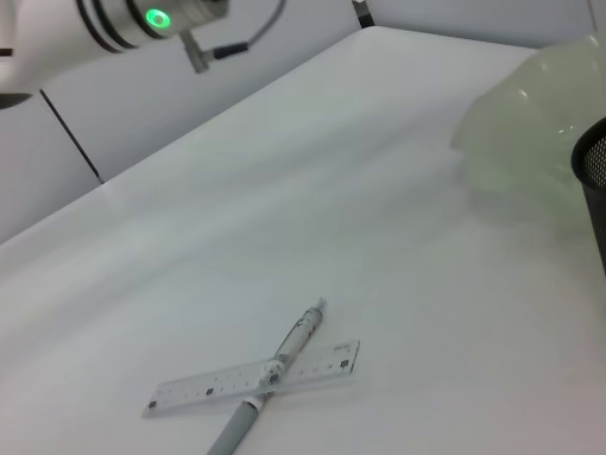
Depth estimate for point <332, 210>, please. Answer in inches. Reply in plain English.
That's 24.1 inches.
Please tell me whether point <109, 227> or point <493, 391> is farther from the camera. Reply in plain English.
Looks like point <109, 227>.
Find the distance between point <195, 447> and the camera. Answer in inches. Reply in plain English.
It's about 17.4 inches away.
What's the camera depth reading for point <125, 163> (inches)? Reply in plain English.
It's 36.9 inches away.
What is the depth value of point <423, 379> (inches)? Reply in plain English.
Roughly 16.2 inches.
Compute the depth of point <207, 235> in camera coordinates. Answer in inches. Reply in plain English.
It's about 26.3 inches away.
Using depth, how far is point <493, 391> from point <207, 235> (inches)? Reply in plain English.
Straight line: 13.8 inches.
